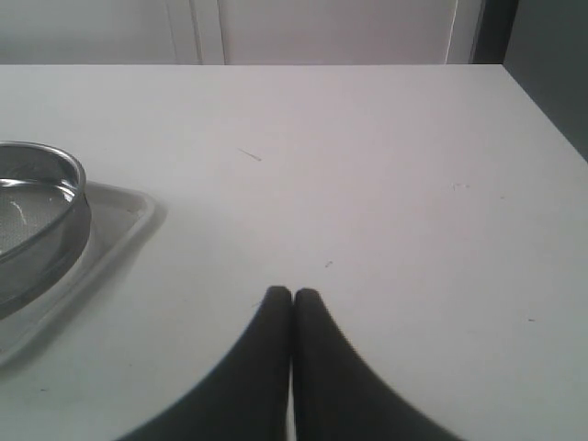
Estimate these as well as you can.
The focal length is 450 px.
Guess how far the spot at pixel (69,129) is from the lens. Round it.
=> Approximately 21 in
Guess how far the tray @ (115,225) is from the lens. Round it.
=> Approximately 15 in
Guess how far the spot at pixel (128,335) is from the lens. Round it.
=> Approximately 12 in
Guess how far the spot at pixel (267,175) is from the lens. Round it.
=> Approximately 18 in
